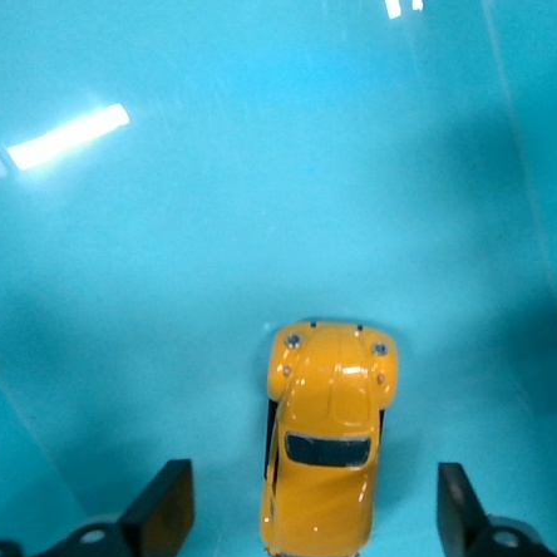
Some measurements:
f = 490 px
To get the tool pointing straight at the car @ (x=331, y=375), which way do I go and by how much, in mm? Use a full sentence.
In the wrist camera view, aligning the jaws with the car takes a move of 4 mm to the right and 34 mm up.
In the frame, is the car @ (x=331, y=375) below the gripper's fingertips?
No.
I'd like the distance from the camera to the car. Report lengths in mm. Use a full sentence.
The distance from the camera to the car is 169 mm.
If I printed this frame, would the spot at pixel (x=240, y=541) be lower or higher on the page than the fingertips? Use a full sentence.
The spot at pixel (x=240, y=541) is lower in the frame.
